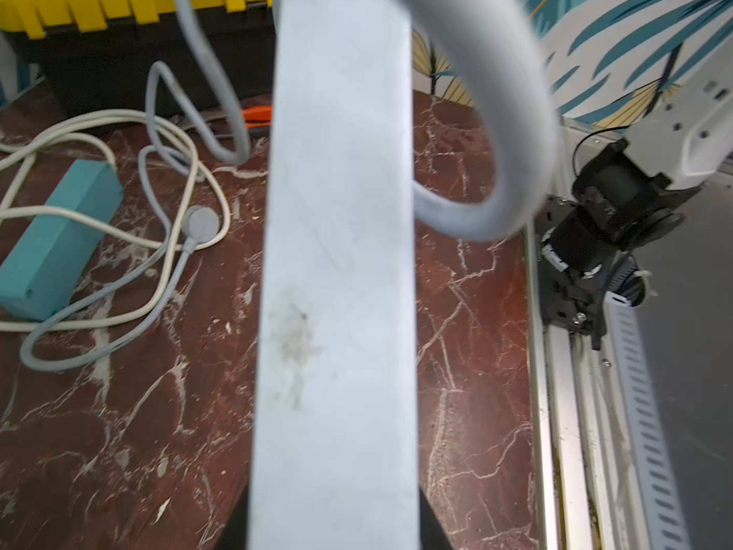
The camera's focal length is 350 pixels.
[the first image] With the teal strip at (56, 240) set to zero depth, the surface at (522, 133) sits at -236 mm.
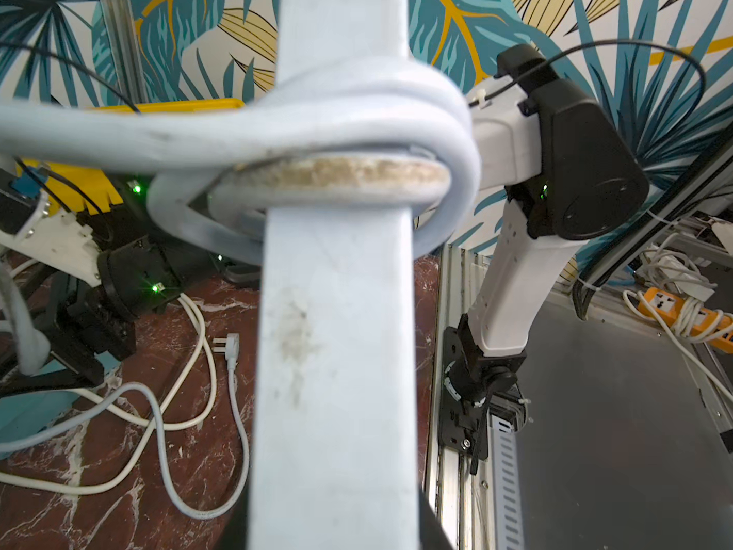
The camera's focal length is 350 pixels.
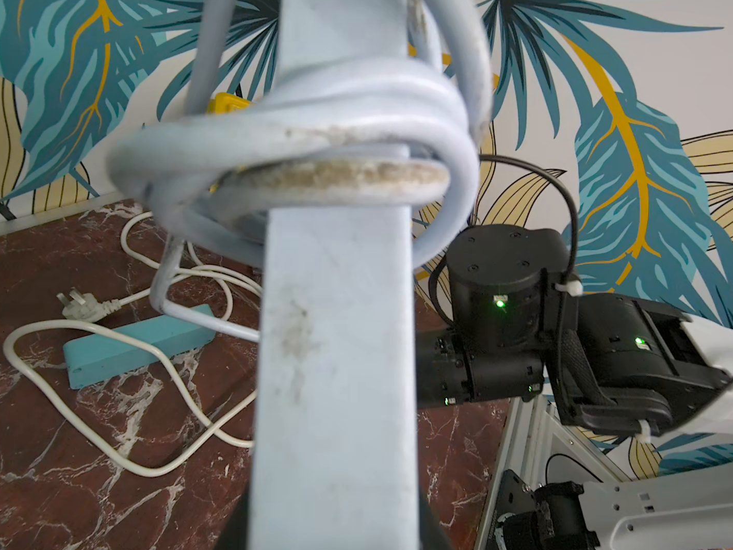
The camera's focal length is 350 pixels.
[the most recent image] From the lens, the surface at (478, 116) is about 74 mm away.
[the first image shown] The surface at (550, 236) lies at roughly 461 mm from the camera.
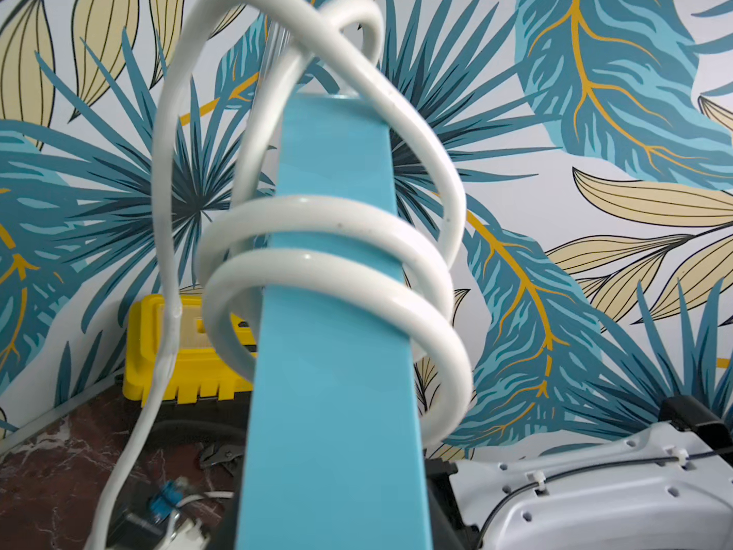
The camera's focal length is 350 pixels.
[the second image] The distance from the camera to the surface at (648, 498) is 567 mm.
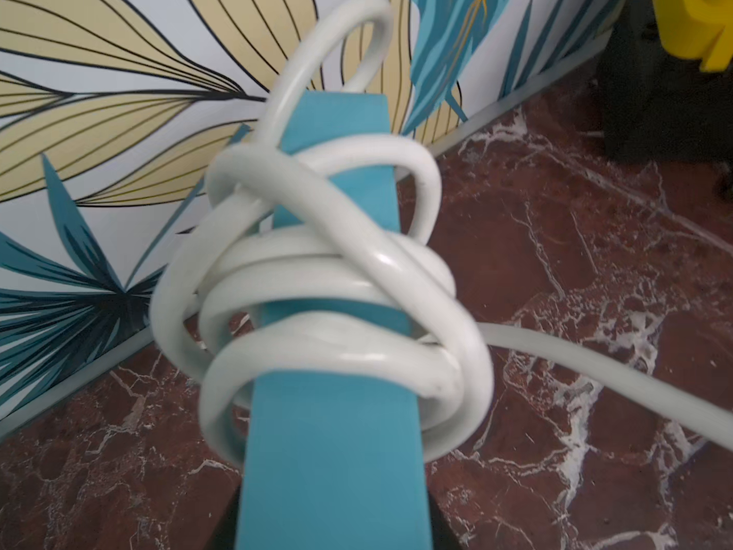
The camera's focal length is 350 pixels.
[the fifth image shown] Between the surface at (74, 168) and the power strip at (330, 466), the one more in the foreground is the power strip at (330, 466).
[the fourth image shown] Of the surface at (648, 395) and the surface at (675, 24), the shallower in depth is the surface at (675, 24).
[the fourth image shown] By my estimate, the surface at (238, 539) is 53 mm from the camera.
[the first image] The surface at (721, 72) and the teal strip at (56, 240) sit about 557 mm from each other.
